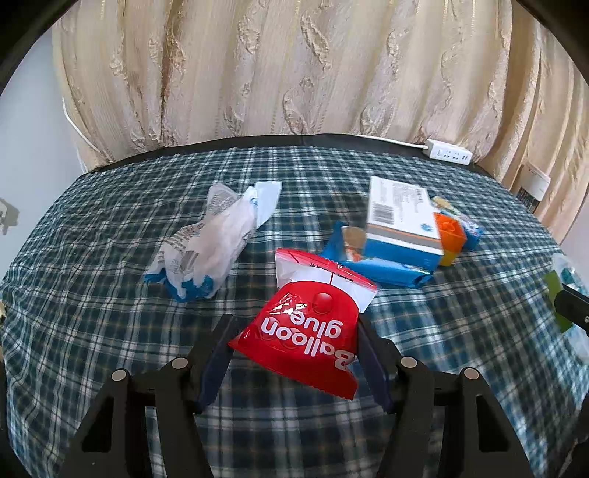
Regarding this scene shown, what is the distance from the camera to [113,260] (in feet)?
0.591

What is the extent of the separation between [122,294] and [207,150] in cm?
33.0

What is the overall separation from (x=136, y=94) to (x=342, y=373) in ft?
1.746

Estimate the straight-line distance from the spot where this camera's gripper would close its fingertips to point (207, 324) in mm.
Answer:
66

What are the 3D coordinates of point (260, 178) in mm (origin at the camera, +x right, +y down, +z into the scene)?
(-50, -110, 296)

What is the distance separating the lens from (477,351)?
0.132 metres

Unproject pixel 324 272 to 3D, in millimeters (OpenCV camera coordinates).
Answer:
(15, 8, 124)

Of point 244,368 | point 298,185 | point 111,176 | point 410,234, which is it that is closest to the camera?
point 244,368

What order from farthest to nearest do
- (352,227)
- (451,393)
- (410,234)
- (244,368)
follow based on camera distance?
(352,227) → (410,234) → (244,368) → (451,393)

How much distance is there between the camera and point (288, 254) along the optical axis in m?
0.131

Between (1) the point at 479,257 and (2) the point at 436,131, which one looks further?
(2) the point at 436,131

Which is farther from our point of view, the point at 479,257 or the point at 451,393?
the point at 479,257

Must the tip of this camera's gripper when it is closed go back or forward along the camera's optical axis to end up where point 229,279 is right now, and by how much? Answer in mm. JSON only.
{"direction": "forward", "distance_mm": 46}

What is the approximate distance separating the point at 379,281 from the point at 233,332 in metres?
0.122

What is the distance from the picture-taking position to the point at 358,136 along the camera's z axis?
44.8cm

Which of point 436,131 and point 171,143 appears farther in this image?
point 436,131

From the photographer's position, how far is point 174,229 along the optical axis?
0.708 feet

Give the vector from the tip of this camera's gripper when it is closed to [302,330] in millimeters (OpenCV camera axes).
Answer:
(3, -1, -25)

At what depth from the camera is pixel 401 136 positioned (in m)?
0.456

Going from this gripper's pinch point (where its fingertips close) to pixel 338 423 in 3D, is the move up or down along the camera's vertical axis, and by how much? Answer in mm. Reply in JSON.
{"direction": "down", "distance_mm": 62}

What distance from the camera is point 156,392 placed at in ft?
0.181

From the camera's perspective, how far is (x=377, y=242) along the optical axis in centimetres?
15.8

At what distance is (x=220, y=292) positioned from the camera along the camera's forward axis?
0.167 metres

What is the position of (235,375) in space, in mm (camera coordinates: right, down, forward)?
(-38, 72, 124)

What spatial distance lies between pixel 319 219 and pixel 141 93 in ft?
1.407

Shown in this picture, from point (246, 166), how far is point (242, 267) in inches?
8.24

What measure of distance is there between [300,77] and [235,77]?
0.124 m
